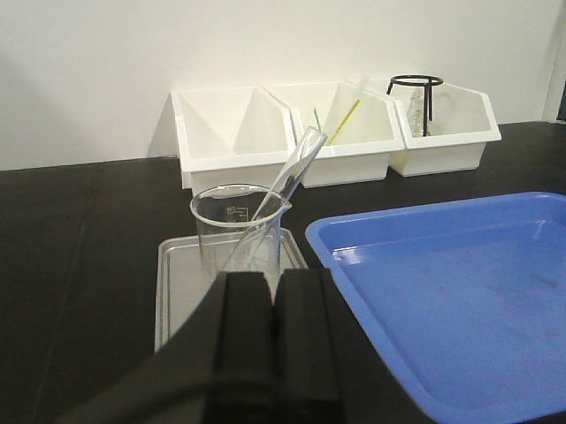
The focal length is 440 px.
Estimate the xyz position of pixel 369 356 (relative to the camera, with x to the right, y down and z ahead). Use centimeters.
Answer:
(1.9, 3.2, 8.6)

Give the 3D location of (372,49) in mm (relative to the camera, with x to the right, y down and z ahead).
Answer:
(183, -260, 793)

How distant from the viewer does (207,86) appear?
74.5cm

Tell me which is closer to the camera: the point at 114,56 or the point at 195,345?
the point at 195,345

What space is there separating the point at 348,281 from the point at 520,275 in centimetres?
18.5

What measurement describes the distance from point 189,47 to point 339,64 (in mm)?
266

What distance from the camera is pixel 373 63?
804 millimetres

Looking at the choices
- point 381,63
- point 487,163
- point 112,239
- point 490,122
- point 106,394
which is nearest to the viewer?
point 106,394

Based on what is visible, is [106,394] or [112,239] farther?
[112,239]

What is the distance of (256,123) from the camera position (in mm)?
722

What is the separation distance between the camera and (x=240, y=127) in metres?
0.77

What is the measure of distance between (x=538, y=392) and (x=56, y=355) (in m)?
0.35

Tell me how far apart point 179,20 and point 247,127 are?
20.0 centimetres

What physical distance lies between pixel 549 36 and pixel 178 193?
79.9cm

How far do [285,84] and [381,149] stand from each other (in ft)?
0.82

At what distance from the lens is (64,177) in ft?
2.24

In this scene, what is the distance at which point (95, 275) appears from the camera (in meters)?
0.44

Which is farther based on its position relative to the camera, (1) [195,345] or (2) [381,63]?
(2) [381,63]

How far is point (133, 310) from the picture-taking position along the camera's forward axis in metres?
0.39

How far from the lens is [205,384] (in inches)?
2.77

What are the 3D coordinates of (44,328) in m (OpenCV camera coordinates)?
(-0.191, 0.114, 0.369)

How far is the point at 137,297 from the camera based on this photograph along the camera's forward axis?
40.6 centimetres

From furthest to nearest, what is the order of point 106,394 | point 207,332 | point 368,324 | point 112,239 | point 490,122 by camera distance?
point 490,122 > point 112,239 > point 368,324 > point 207,332 > point 106,394
